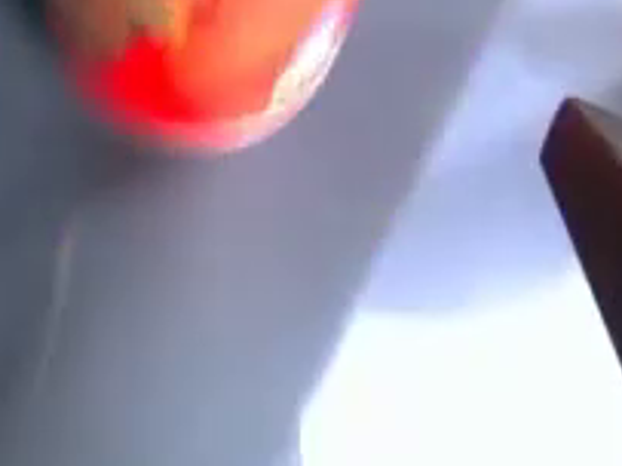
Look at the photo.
So how far is the surface at (329, 372) from the surface at (249, 403) (millimetres)? Roughly is fine. Answer: 18 millimeters
Please verify whether the lens is less than 100 millimeters from the surface at (114, 424). Answer: No
At what distance from the camera does the surface at (323, 409) appear (millimetres)? Roughly is fine. Answer: 208 millimeters
How far is the surface at (249, 403) from where the picture was taken (millimetres)? Roughly is fine. Answer: 205 millimeters
